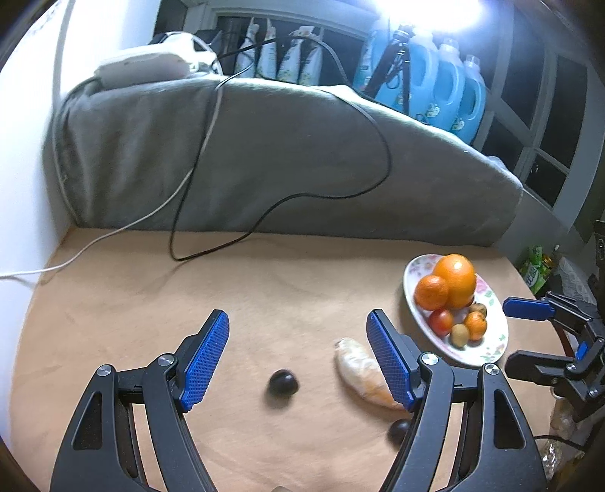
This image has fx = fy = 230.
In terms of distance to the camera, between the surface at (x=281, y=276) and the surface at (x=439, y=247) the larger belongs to the surface at (x=439, y=247).
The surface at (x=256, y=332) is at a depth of twenty centimetres.
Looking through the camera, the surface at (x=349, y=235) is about thirty-four centimetres away.
